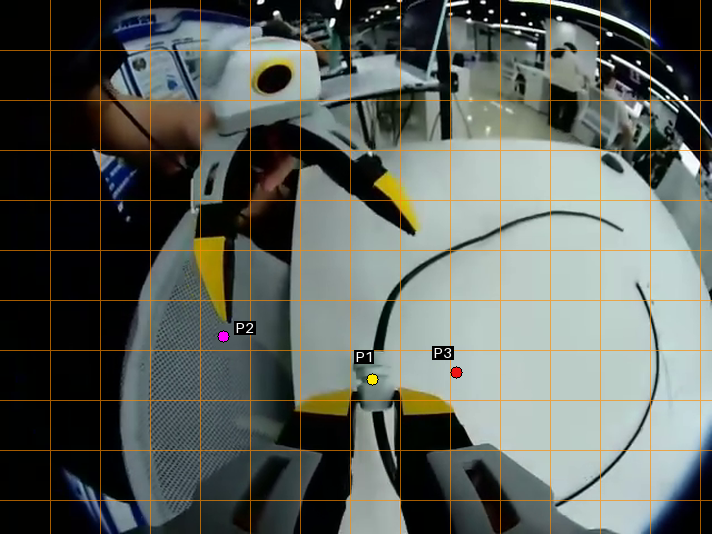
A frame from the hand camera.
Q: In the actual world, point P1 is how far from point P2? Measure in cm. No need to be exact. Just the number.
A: 20
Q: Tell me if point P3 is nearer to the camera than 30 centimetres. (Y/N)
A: Y.
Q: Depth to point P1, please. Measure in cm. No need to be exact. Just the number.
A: 12
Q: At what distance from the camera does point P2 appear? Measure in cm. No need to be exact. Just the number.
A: 23
